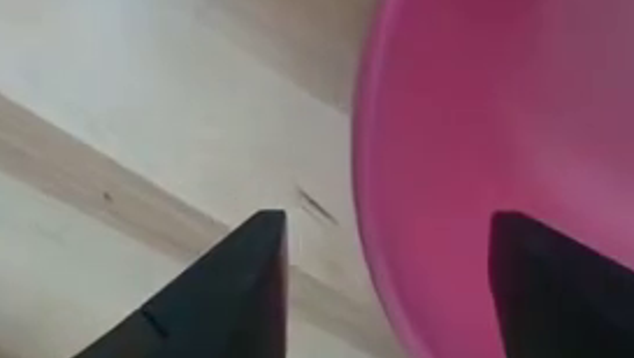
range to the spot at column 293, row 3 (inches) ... 7.0
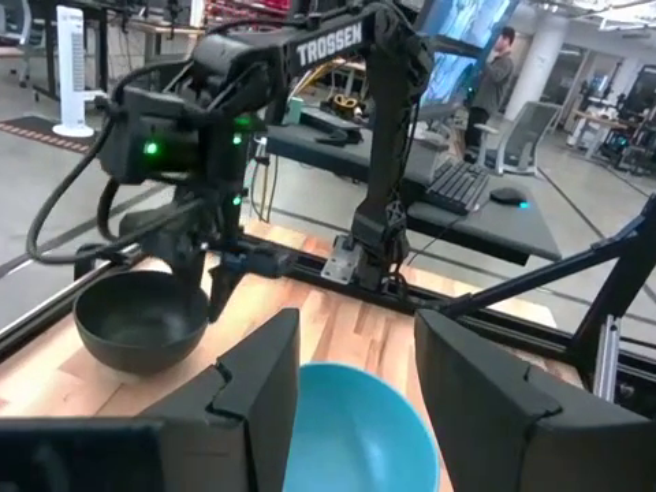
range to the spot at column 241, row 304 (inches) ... 26.3
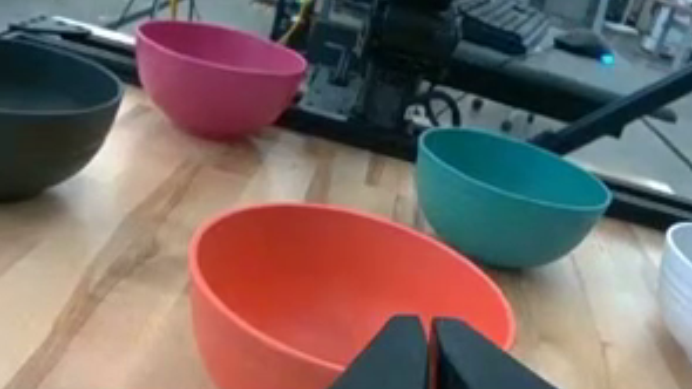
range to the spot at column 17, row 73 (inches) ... 20.9
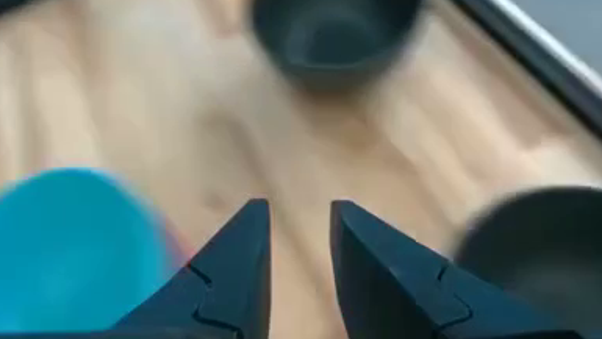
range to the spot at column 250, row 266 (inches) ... 2.9
